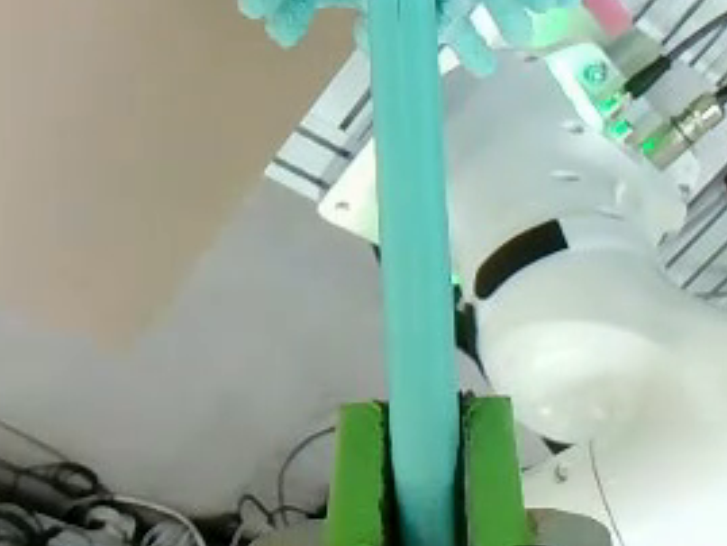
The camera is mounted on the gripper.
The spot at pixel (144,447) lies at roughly 195 cm from the camera.
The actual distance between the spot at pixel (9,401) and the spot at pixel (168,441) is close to 33 cm.
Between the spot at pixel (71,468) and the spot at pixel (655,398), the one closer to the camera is the spot at pixel (655,398).
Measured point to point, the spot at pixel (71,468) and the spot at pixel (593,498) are 176 cm apart.
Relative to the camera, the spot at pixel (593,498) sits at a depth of 39 cm.
